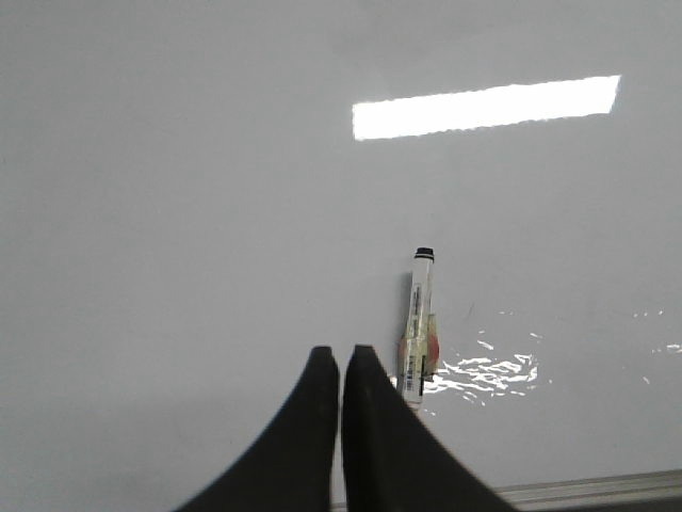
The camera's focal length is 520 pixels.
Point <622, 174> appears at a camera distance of 45.0 cm.
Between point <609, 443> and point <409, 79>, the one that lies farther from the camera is point <409, 79>.
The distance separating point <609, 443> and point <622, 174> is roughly 21.7 cm.
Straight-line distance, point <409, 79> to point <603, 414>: 31.2 cm.
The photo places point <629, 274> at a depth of 42.7 cm.
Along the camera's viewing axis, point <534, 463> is 38.3 cm out.
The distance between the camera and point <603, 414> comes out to 39.5 cm.
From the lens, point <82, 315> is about 40.3 cm away.
